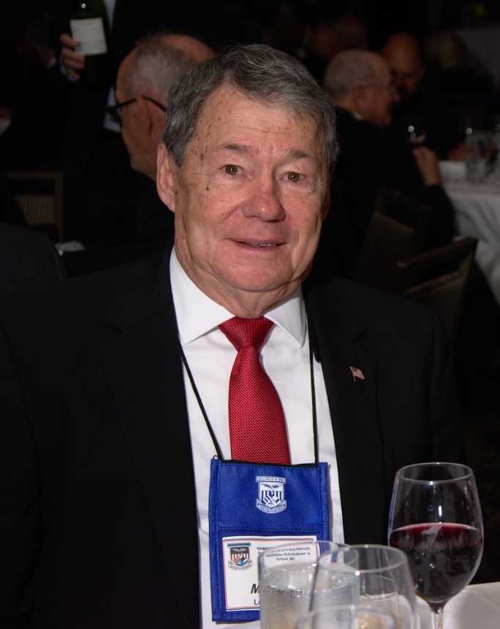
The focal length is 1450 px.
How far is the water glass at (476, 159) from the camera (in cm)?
503.1
